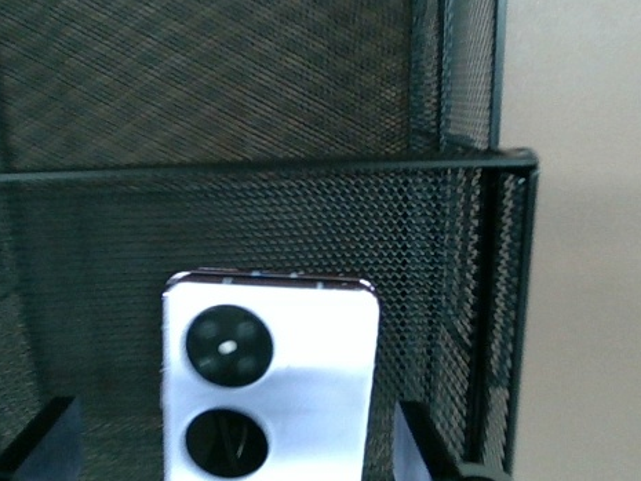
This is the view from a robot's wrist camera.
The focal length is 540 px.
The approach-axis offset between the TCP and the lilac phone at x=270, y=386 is 3 centimetres.
